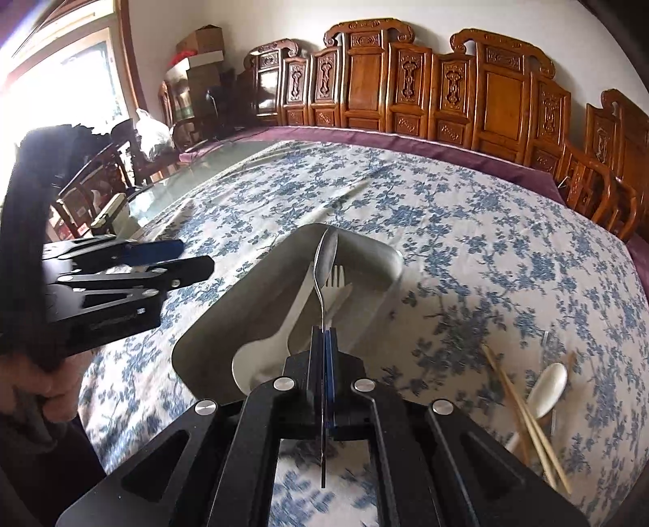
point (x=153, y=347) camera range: 0.238 meters
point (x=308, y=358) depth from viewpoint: 0.096 meters
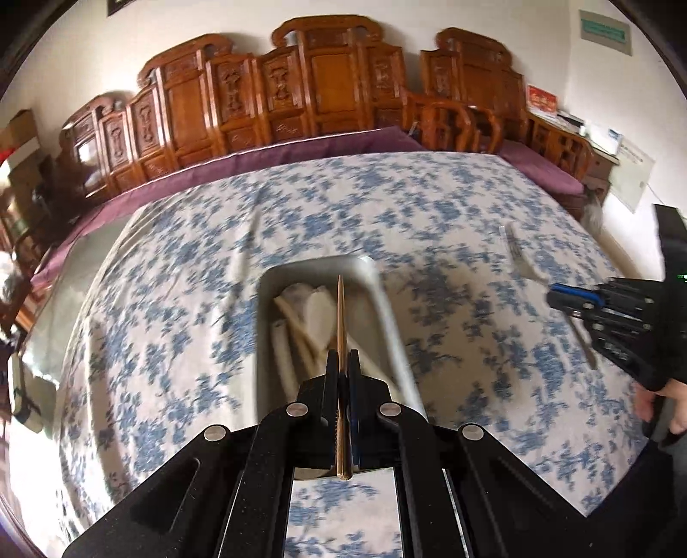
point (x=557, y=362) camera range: 0.232 meters
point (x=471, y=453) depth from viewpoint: 0.057 meters
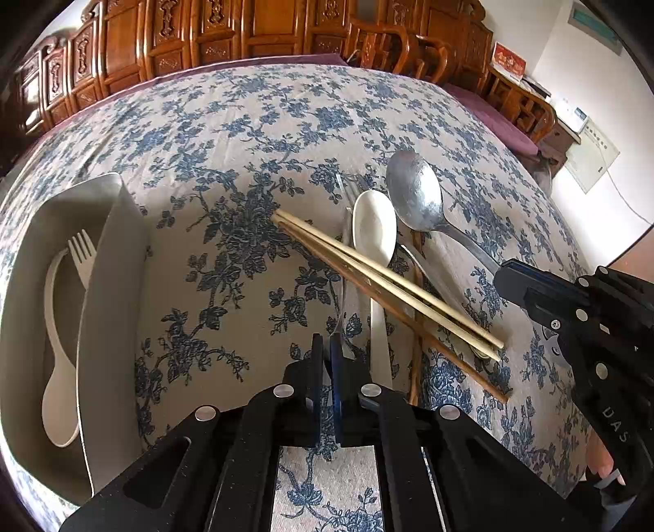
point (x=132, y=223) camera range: 0.131 meters
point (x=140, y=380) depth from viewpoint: 0.114 meters
